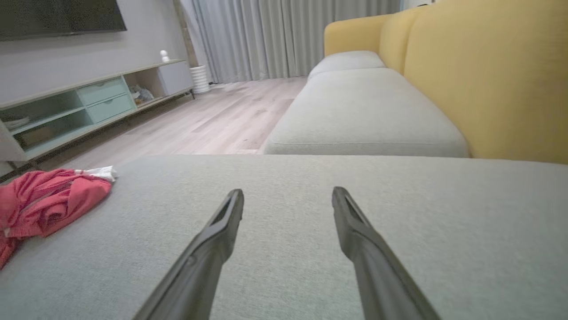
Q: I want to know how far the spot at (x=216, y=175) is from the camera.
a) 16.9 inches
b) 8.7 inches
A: a) 16.9 inches
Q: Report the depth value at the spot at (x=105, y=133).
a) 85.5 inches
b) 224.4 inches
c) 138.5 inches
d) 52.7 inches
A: a) 85.5 inches
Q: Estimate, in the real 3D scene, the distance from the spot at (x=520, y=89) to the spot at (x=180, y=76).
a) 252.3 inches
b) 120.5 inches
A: b) 120.5 inches
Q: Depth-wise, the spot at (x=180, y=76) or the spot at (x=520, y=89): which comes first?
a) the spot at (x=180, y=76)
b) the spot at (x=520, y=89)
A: b) the spot at (x=520, y=89)
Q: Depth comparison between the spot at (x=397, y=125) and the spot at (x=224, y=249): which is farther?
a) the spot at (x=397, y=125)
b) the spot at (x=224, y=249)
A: a) the spot at (x=397, y=125)
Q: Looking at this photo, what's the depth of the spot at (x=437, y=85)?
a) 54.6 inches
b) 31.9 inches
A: b) 31.9 inches
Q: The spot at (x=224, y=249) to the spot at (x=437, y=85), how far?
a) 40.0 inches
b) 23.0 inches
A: a) 40.0 inches
